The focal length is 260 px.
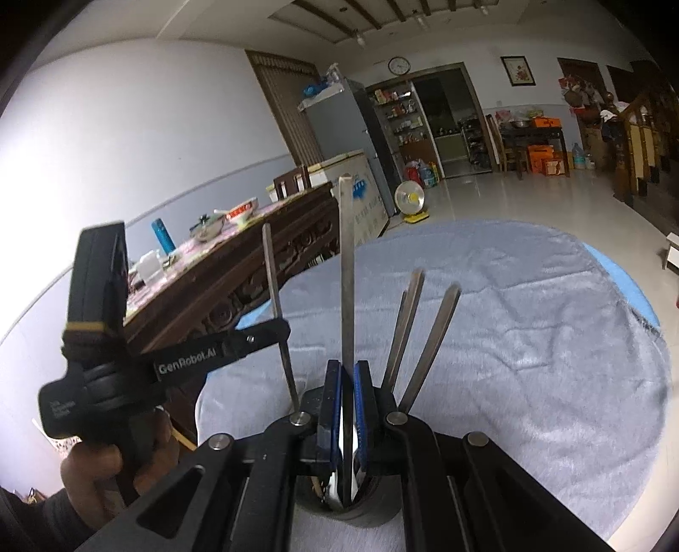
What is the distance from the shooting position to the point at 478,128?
3290 millimetres

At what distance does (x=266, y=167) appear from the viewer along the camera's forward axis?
2.022 metres

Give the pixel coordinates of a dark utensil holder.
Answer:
[348,505]

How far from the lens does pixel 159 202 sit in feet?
3.995

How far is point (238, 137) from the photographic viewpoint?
1.725 m

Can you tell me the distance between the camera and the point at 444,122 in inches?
138.61

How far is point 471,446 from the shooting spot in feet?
0.213

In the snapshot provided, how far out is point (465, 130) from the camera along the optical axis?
3.462 m

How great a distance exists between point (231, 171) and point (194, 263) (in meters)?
1.552

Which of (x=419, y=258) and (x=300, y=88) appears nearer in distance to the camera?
(x=419, y=258)

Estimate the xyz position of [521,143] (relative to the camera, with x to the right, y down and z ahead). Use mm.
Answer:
(2570, -2249, 2618)

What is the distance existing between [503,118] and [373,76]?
7.057 feet

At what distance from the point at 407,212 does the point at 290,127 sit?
1.529m

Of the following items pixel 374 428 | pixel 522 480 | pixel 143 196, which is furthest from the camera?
pixel 143 196

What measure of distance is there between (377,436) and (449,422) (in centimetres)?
21.7

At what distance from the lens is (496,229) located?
0.567m

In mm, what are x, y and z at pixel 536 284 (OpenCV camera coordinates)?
(326, -25, 354)

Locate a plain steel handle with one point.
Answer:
(348, 271)

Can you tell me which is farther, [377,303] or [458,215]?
[458,215]
